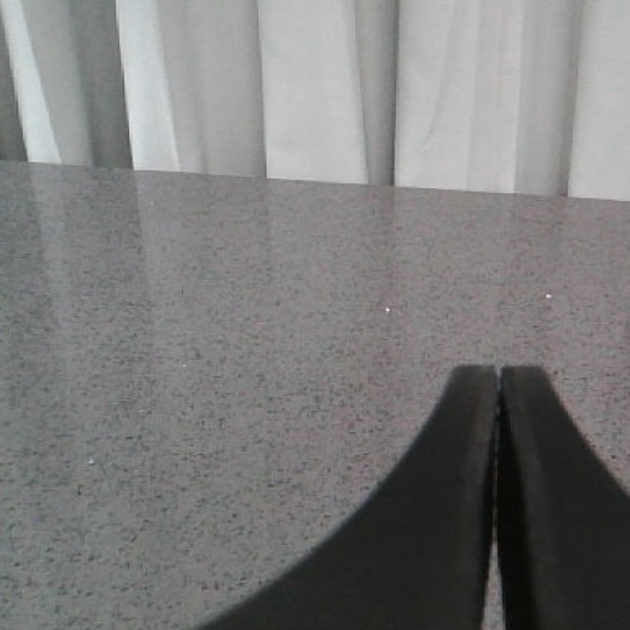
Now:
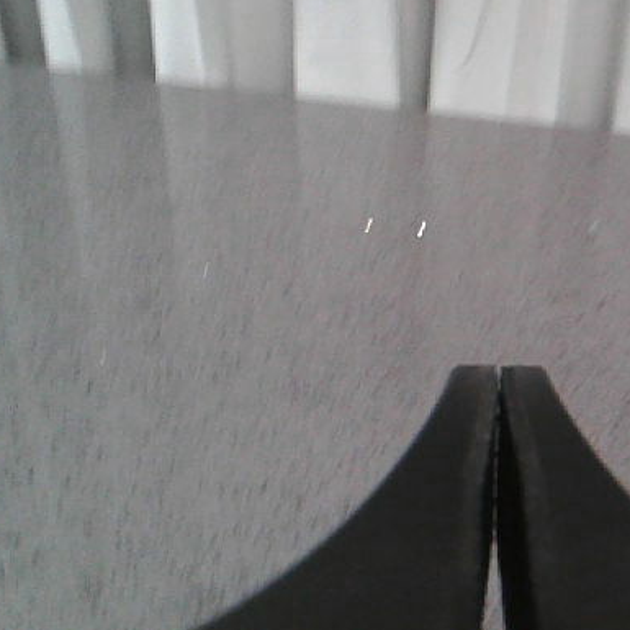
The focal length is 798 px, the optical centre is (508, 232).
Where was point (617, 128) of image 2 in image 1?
[573, 194]
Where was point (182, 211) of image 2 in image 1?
[162, 303]
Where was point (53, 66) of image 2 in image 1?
[33, 165]
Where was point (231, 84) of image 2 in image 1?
[205, 170]
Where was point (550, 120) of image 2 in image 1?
[510, 189]
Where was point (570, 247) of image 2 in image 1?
[528, 317]
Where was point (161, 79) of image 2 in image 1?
[137, 168]
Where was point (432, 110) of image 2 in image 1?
[398, 184]
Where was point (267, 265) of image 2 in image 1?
[244, 352]
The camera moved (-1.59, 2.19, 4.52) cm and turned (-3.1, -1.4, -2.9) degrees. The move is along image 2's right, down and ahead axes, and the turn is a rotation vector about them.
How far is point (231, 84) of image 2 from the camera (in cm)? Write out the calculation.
Match in image 1: (205, 170)
Lens distortion: small
Corrected for the turn = (205, 170) rotated by (3.1, 1.4, 2.9) degrees = (230, 112)
Disparity in y = 112 - 84 = 28 px
Pixels from centre = 112 - 232 = -120 px
Depth = (focal length * move down - pixels from centre * move ahead) / disparity = (798 * 2.19 - (-120) * 4.52) / 28 = (1747.62 - (-542.4)) / 28 = 2290.02 / 28 = 81.8 cm
